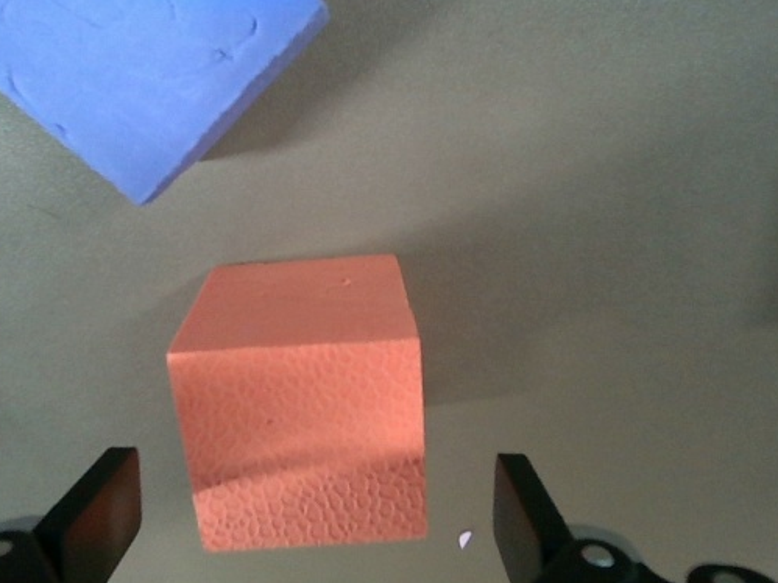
- Is the purple block at pixel (117, 2)'s pixel x-coordinate greater than half the image width?
a) no
b) yes
- a
- If a laser pointer's dot moved from the orange block at pixel (293, 357) to the purple block at pixel (117, 2) on a screen displaying this picture, would it travel right or left?
a) right
b) left
- b
